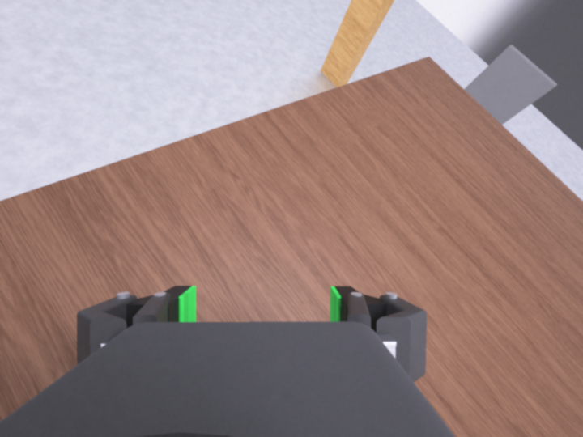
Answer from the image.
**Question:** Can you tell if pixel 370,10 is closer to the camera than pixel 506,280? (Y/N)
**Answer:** N

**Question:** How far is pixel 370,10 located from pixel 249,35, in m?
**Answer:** ~0.90 m

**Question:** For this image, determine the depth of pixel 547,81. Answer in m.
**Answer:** ~1.36 m

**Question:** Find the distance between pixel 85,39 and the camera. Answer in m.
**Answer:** ~1.39 m

